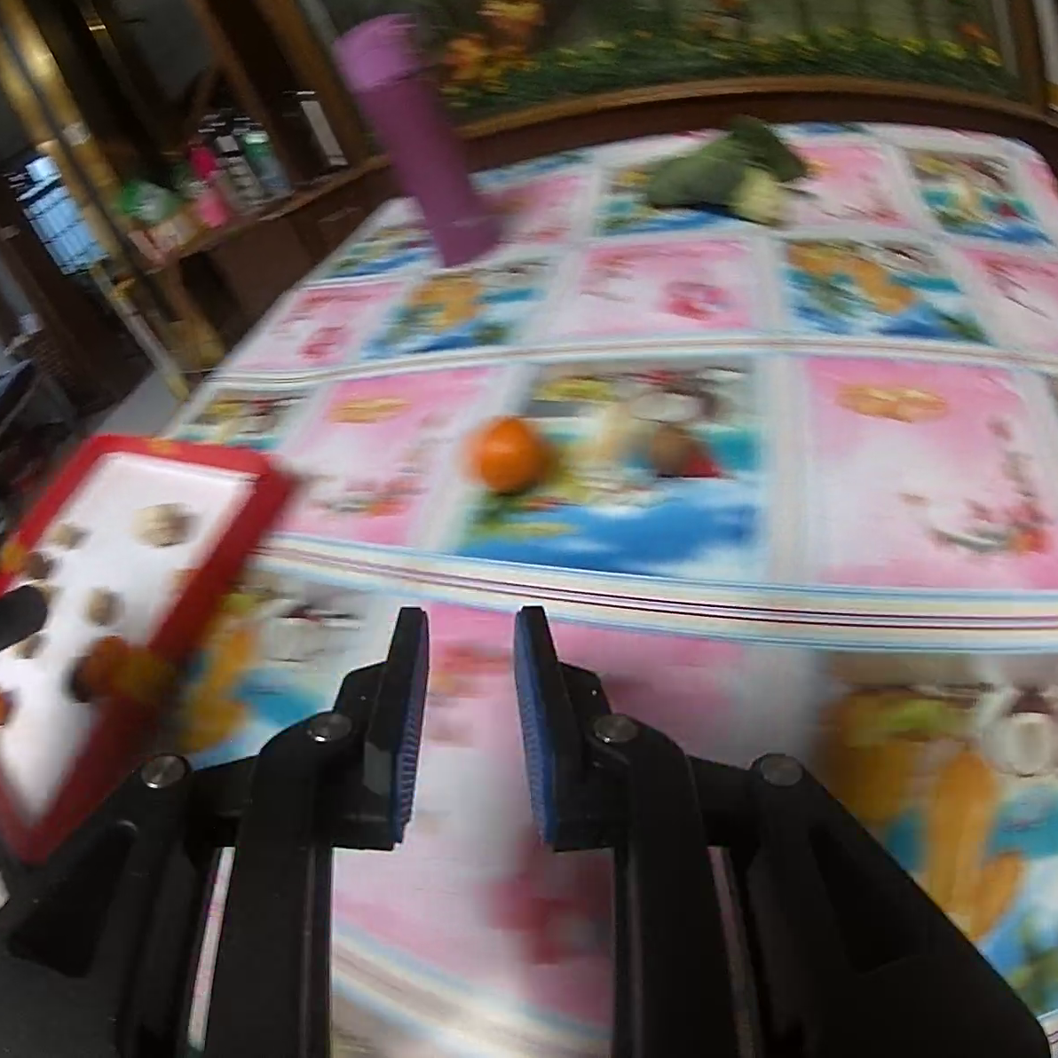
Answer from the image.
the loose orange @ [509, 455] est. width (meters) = 0.033
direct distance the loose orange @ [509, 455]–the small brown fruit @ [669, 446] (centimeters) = 6.4
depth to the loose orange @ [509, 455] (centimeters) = 22.1
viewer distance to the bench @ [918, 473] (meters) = 0.164
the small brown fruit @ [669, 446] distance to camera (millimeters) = 203
